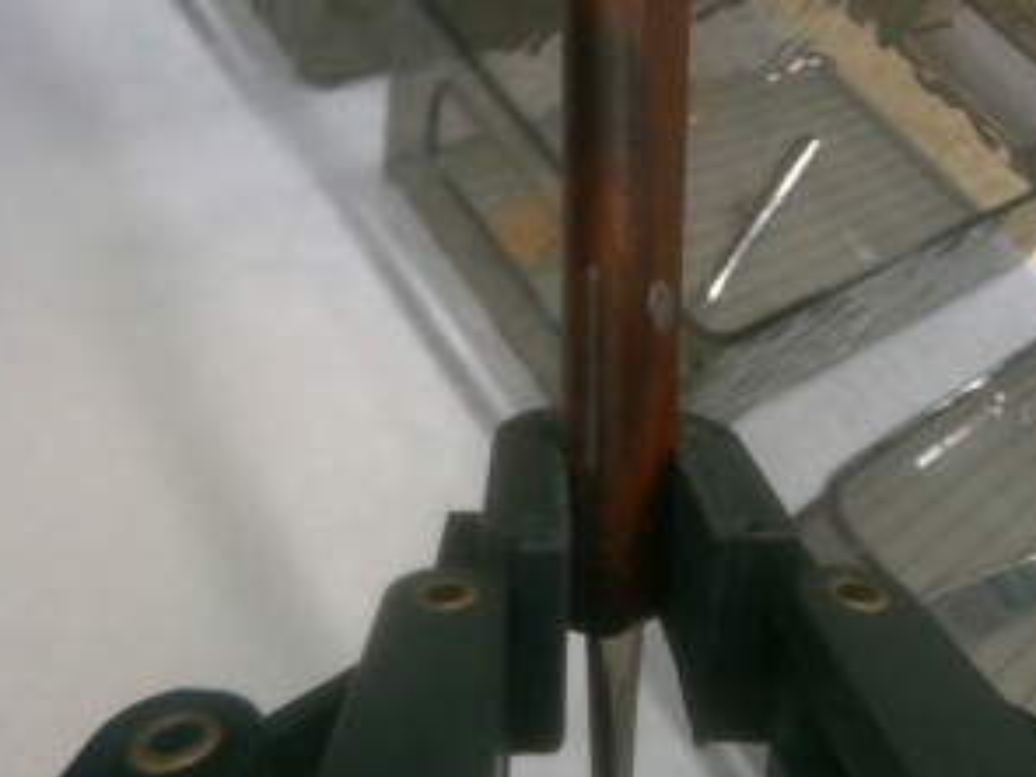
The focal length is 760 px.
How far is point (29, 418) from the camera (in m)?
0.20
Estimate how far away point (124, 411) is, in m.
0.21
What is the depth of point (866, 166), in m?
0.35
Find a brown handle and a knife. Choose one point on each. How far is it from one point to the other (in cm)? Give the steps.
Brown handle: pixel (621, 43), depth ≈ 7.9 cm
Knife: pixel (981, 600), depth ≈ 24.8 cm
Gap in the image plane ≈ 16.8 cm
Depth gap = 24.8 − 7.9 = 16.9 cm
Total distance = √(gap in the image plane² + depth gap²) = √(16.8² + 16.9²) = 23.8 cm
